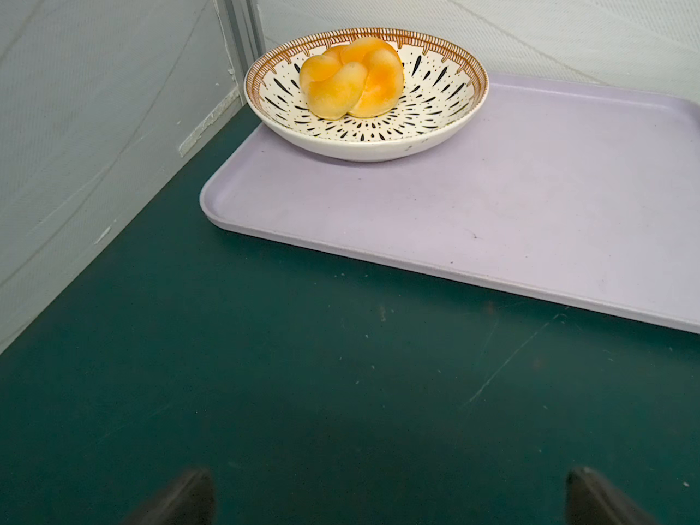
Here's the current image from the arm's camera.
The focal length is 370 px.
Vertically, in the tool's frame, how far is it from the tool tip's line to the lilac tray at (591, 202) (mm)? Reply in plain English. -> The gripper's vertical error to the lilac tray, expressed in its own frame, is 17 millimeters up.
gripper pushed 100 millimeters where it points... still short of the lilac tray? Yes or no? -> yes
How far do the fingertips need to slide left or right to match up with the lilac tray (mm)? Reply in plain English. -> Taken left-right from the claw, the lilac tray is located 147 millimeters to the right.
